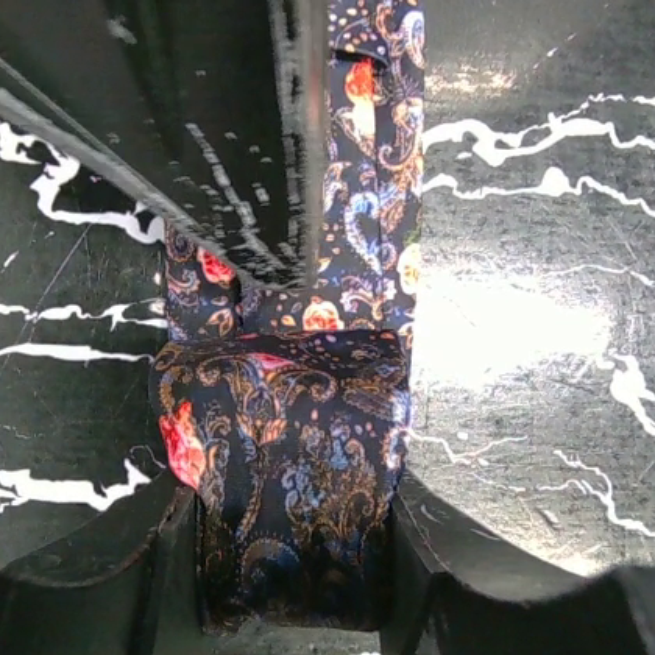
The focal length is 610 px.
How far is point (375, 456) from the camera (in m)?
0.105
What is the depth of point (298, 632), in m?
0.160
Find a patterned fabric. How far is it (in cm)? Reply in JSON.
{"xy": [279, 396], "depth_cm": 11.1}
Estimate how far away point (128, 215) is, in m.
0.151
